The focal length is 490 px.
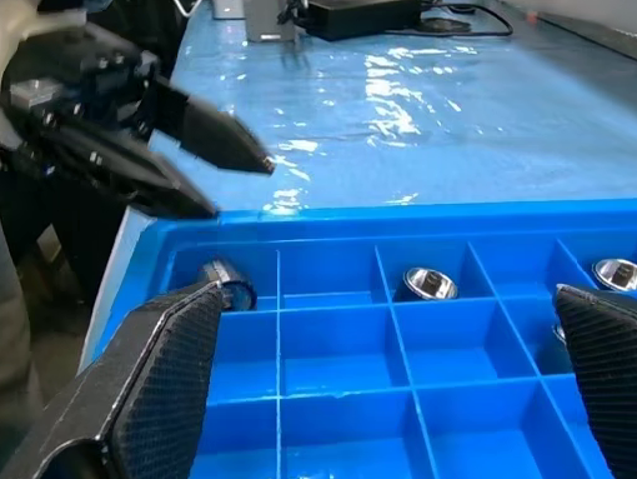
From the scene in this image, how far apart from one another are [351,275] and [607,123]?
1.360ft

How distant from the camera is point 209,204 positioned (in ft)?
0.68

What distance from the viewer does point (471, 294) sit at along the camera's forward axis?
0.864 ft

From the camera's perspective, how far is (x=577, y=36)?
2.827ft

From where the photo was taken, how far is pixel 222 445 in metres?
0.20

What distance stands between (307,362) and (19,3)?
0.641 ft

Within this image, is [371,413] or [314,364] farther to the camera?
[314,364]

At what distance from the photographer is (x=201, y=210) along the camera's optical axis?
0.668 feet

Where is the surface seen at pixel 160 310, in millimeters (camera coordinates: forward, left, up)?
(82, 26, -12)

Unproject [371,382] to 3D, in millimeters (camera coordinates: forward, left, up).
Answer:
(229, -25, -67)

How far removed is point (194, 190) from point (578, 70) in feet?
2.27

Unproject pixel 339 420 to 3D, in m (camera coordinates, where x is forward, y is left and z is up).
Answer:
(0.196, -0.009, -0.073)

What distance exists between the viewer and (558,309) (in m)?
0.10

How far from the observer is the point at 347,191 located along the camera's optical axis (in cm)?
39.8

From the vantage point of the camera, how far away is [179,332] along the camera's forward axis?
3.13 inches

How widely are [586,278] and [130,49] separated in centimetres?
25.5

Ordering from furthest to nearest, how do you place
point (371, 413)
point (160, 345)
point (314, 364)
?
point (314, 364)
point (371, 413)
point (160, 345)

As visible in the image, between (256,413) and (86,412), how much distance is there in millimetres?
140

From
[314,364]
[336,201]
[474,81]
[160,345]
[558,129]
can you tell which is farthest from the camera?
[474,81]

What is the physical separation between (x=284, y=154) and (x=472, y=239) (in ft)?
0.77

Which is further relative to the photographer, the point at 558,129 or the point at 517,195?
the point at 558,129

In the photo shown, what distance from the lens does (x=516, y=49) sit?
2.597ft

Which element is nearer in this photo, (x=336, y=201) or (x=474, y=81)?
(x=336, y=201)
